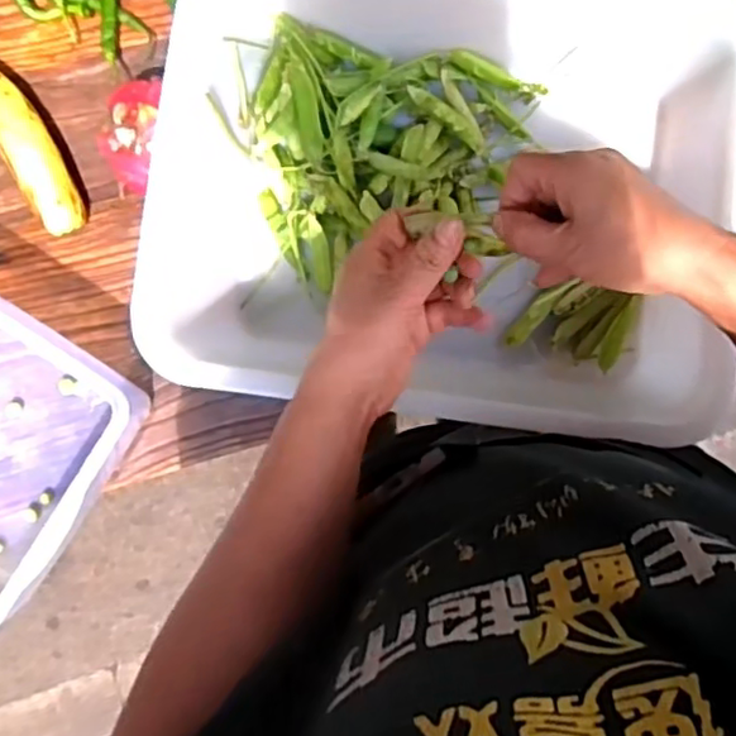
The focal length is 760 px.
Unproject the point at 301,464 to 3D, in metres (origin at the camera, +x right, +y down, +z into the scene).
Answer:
(-0.030, 0.046, 0.396)

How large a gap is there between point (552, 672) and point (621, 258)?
0.195m

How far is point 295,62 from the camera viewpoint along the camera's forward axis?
57.8cm

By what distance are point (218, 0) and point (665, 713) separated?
1.603 feet

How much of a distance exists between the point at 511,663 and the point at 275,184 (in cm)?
44.0

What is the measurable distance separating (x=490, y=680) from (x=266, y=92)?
0.481 meters

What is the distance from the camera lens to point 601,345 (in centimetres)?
57.8

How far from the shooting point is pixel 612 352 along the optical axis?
1.897 feet

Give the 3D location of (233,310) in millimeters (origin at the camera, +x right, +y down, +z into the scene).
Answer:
(-101, -49, 605)

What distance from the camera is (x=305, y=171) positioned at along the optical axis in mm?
575

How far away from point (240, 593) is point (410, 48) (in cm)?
42.3

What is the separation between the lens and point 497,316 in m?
0.590

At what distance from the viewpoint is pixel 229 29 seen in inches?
20.73

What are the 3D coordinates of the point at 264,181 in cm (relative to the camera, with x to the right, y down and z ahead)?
(-7.7, -14.9, 59.4)

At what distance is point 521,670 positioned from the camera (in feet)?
0.797

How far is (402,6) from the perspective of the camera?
1.825ft

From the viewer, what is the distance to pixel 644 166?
1.927 ft
